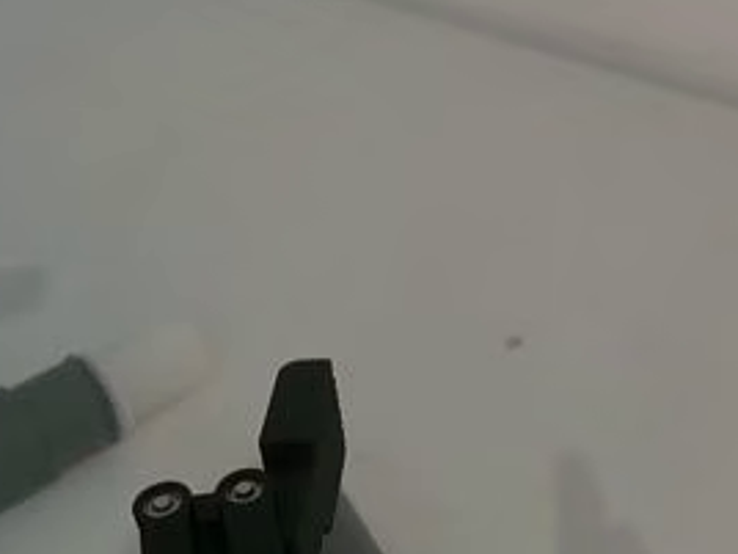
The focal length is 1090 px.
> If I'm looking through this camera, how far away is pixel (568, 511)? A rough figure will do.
I'd estimate 0.28 m.
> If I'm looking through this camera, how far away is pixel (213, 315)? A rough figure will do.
I'd estimate 0.33 m.
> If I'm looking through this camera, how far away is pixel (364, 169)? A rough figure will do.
I'd estimate 0.38 m.
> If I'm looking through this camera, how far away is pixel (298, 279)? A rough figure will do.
I'd estimate 0.34 m.
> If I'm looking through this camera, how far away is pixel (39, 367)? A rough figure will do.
I'd estimate 0.32 m.
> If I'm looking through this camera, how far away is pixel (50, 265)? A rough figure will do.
I'd estimate 0.34 m.
